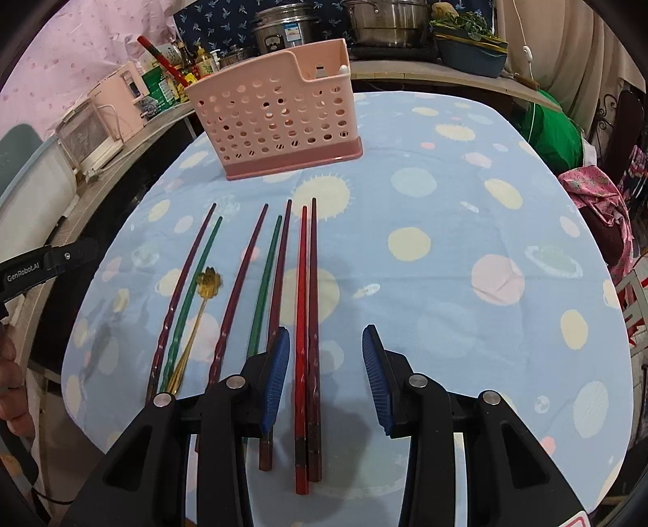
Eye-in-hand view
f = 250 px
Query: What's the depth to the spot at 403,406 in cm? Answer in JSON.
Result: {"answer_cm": 6.8}
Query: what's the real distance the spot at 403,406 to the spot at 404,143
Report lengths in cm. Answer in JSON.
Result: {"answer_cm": 30.9}
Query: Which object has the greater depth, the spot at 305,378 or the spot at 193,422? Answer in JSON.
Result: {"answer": "spot at 305,378"}
